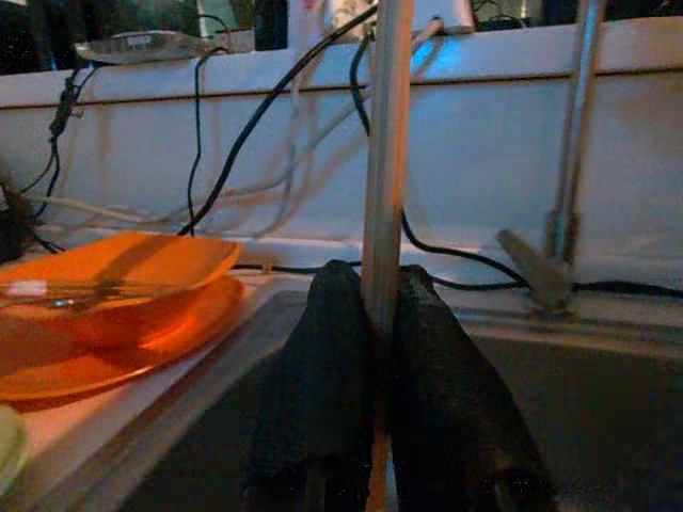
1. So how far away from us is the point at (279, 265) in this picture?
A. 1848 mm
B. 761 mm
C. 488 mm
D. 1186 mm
C.
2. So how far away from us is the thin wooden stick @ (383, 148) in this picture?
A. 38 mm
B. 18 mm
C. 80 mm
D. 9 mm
C.
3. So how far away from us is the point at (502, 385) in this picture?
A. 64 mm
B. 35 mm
A.
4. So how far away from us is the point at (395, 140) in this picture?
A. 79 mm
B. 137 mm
A.
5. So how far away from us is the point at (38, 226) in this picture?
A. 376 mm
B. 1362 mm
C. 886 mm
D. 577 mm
D.
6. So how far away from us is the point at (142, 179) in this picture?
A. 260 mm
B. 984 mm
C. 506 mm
C.
